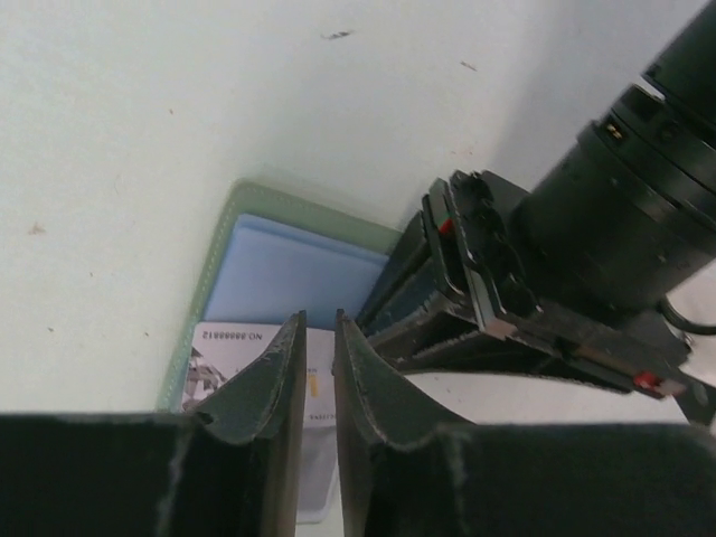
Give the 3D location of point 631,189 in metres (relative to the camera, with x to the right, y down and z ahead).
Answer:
(0.078, -0.023, 0.144)

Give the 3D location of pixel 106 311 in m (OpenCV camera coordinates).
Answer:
(-0.093, 0.016, 0.172)

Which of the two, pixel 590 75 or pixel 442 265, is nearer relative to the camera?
pixel 442 265

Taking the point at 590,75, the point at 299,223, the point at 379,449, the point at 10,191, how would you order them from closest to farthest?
the point at 379,449 → the point at 10,191 → the point at 299,223 → the point at 590,75

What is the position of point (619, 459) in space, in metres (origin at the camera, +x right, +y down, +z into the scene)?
(0.017, 0.012, 0.032)

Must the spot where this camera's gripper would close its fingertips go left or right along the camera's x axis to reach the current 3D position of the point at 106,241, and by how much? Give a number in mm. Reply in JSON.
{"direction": "left", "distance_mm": 77}

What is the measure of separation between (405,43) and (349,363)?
16.0 centimetres

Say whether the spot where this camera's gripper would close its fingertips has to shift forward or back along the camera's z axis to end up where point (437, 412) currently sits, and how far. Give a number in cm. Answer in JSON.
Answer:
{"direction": "back", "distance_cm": 7.1}

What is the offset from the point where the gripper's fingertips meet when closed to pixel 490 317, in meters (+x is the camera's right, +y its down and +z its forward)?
(0.050, -0.003, -0.006)

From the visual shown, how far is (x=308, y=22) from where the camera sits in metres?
0.183

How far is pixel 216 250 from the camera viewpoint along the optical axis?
0.185m

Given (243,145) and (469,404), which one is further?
(469,404)

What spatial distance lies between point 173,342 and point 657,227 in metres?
0.171

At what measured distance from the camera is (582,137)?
16.1 cm

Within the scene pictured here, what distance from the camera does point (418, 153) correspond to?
0.229 m

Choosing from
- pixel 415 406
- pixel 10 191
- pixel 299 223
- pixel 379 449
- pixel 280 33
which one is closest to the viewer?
pixel 379 449

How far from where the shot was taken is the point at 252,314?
19.8 centimetres

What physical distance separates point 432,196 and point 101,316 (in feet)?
0.443

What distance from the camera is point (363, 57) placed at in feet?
0.656

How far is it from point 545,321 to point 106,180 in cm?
15.0

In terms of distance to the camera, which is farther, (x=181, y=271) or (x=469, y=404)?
(x=469, y=404)

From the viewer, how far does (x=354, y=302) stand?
0.222 meters

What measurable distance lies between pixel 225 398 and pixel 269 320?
0.122 metres

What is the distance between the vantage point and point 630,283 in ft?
0.507

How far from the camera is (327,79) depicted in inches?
7.64

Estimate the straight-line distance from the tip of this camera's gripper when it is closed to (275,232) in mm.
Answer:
53

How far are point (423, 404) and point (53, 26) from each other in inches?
6.05
